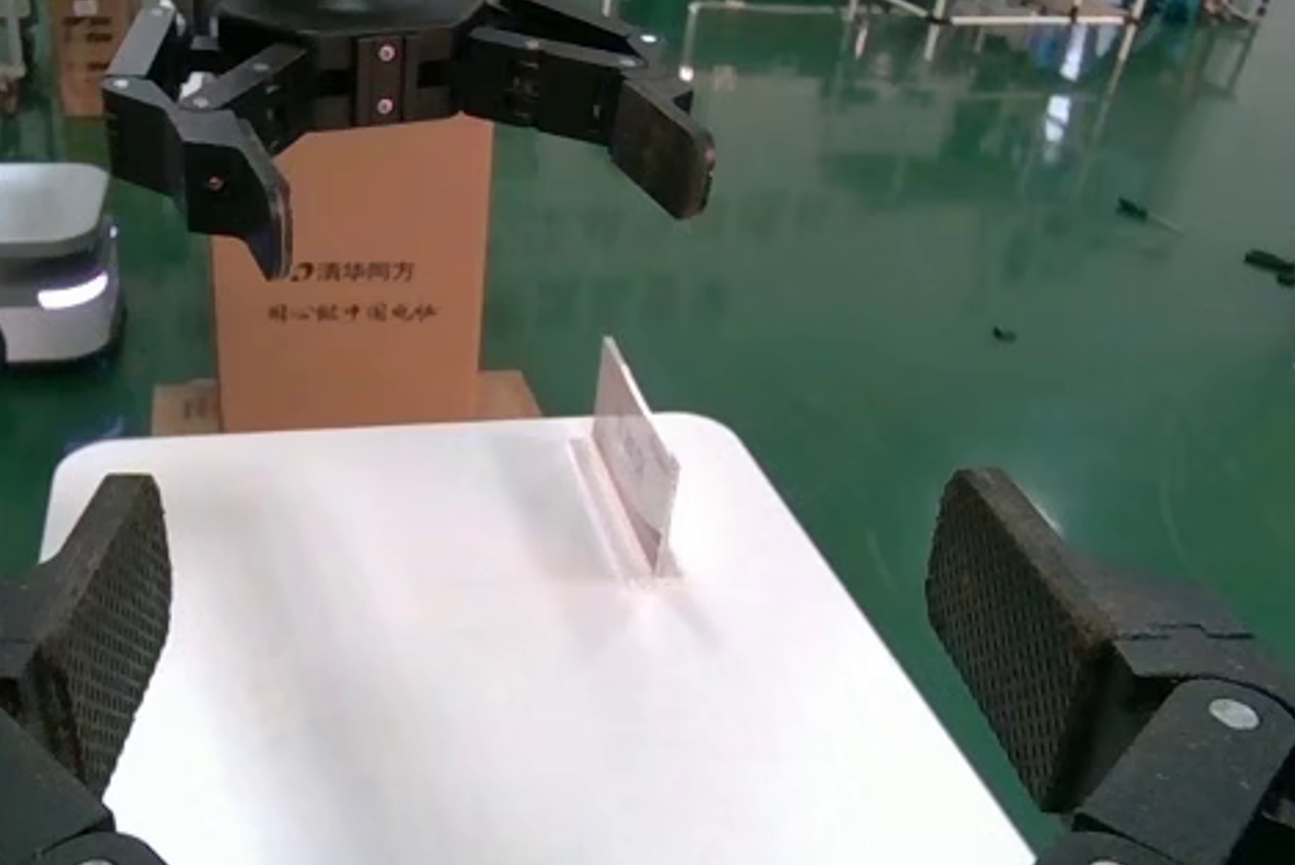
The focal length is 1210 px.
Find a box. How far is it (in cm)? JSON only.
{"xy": [346, 346], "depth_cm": 170.0}
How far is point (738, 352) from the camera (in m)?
2.782
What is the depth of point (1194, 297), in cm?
292.4
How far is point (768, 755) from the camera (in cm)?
71.4
